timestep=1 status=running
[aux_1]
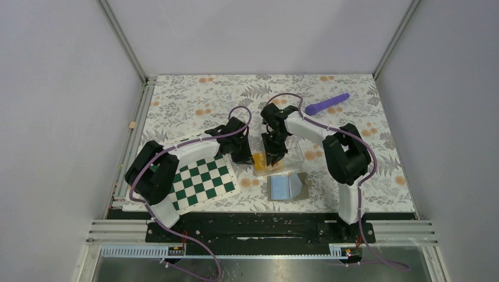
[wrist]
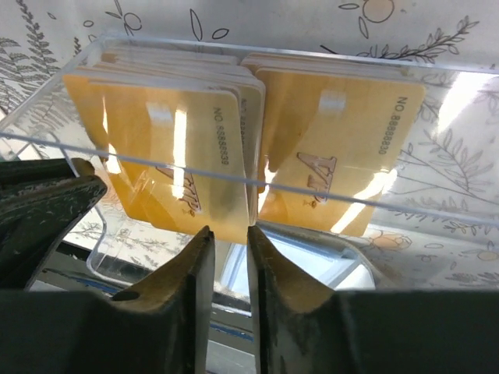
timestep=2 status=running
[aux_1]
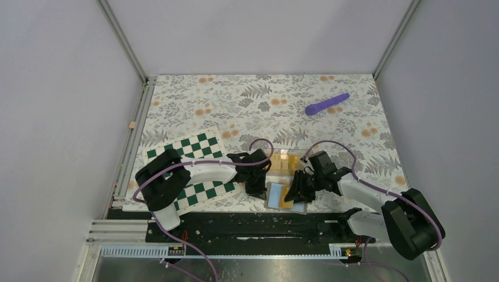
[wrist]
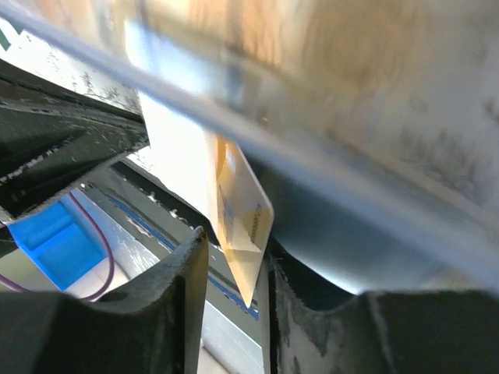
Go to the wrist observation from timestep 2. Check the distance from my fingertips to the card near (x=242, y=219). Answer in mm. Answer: 21
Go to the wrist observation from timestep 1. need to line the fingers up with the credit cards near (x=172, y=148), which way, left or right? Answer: left
